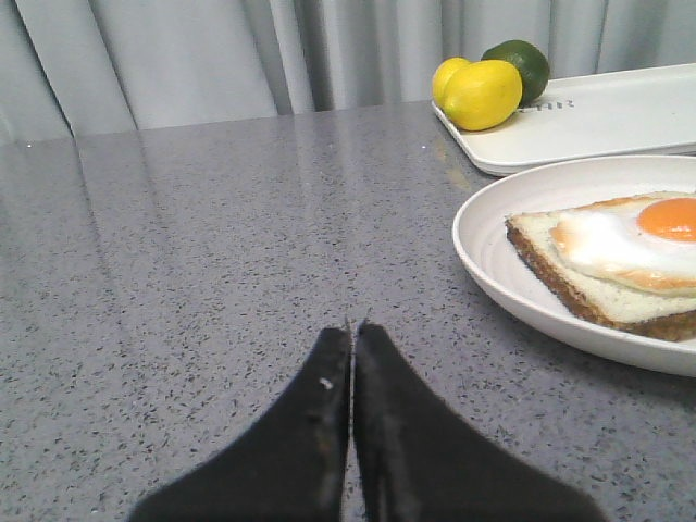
the spot at pixel 647,74/the spot at pixel 37,278 closer to camera - the spot at pixel 37,278
camera depth of the spot at pixel 231,452 - 70 mm
the spot at pixel 219,260 distance from the spot at pixel 37,278 - 122 mm
